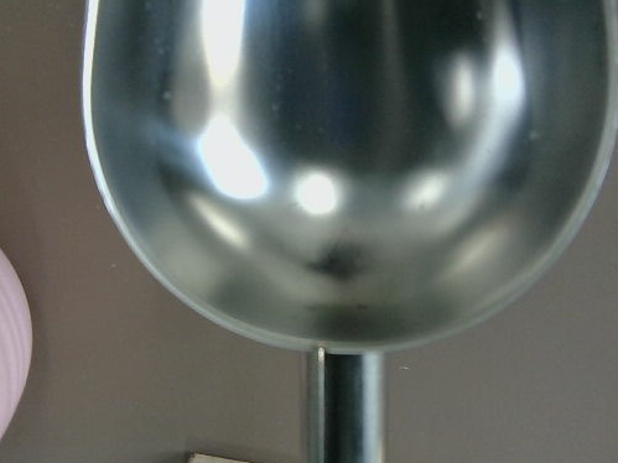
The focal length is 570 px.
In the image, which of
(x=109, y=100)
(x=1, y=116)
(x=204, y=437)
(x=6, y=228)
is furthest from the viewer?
(x=204, y=437)

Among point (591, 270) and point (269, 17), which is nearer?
point (269, 17)

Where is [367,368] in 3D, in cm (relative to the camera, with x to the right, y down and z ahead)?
(1.1, 2.5, 10.5)

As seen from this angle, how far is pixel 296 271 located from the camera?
0.129 m

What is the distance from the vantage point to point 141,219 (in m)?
0.126

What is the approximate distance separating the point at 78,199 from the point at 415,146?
227 millimetres

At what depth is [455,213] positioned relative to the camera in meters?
0.121

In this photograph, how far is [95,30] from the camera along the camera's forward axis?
5.02 inches

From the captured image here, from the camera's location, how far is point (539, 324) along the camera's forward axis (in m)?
0.317

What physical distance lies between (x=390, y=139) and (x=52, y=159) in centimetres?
22.5

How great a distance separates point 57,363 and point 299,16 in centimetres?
29.1

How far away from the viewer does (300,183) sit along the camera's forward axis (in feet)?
0.429

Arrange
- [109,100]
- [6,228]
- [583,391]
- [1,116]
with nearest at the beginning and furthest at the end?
1. [109,100]
2. [1,116]
3. [6,228]
4. [583,391]

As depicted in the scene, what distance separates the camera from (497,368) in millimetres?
329

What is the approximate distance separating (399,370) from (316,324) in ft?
0.754

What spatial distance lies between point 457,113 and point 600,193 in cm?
19.4

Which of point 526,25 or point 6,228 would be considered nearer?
point 526,25

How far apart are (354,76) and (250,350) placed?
23.2 centimetres

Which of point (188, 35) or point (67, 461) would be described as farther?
point (67, 461)

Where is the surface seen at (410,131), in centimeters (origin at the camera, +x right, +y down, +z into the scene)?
(2.3, -2.3, 13.1)

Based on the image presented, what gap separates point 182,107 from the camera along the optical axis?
0.127 metres

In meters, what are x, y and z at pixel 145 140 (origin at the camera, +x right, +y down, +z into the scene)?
(-0.036, -0.020, 0.125)

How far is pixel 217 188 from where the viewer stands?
12.9 centimetres
